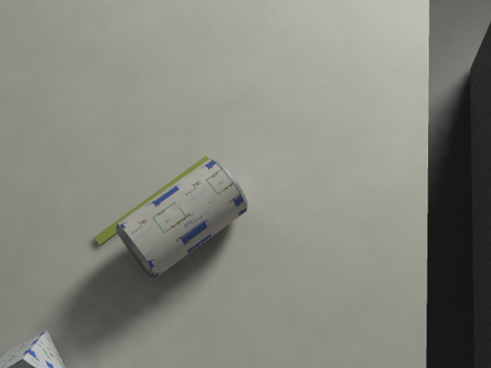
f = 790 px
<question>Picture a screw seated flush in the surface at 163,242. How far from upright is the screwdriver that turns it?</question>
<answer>37°</answer>
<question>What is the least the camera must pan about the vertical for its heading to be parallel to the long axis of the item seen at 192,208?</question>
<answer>57°</answer>
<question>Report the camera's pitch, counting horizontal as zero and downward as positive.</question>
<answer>67°</answer>
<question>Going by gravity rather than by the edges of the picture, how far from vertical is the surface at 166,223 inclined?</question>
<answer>78°</answer>
